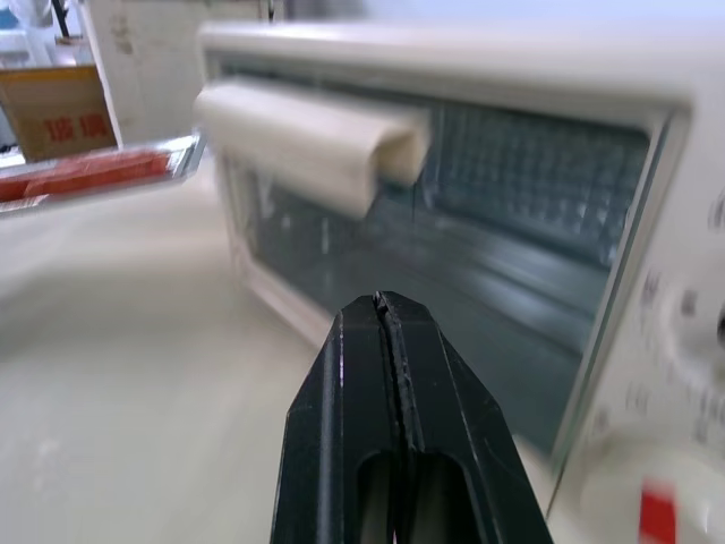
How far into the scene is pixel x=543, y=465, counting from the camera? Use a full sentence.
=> Measured from the camera, pixel x=543, y=465 is 189 mm away.
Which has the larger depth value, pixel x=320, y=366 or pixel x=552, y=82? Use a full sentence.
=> Of pixel x=320, y=366 and pixel x=552, y=82, the more remote from the camera is pixel x=552, y=82.
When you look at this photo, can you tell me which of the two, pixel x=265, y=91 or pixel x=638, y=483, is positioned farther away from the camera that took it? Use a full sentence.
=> Checking pixel x=265, y=91 against pixel x=638, y=483, the farther from the camera turns out to be pixel x=265, y=91.
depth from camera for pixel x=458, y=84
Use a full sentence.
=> The z-distance from the camera to pixel x=458, y=84 is 154 mm.
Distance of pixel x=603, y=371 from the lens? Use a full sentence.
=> Looking through the camera, pixel x=603, y=371 is about 152 mm away.
